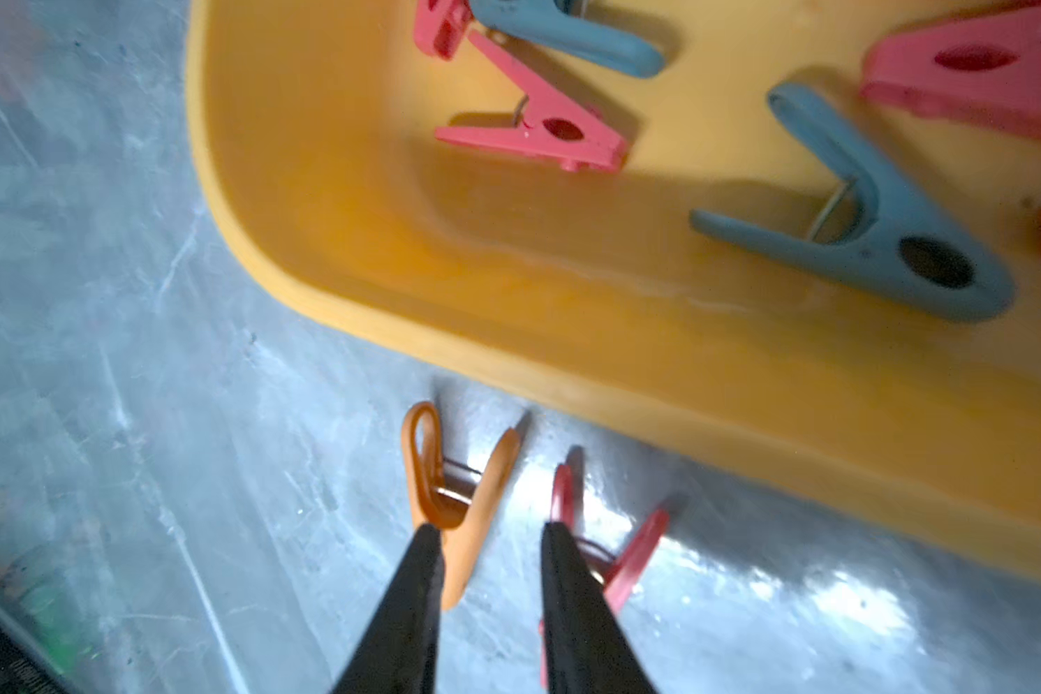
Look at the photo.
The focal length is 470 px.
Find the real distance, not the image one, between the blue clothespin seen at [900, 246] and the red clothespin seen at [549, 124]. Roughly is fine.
That's roughly 0.08 m.
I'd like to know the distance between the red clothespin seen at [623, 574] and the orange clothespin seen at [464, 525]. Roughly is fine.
The distance is about 0.04 m.
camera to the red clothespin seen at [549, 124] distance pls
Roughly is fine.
Looks like 0.12 m.
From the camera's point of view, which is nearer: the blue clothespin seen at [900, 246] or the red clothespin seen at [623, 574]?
The blue clothespin, it seems.
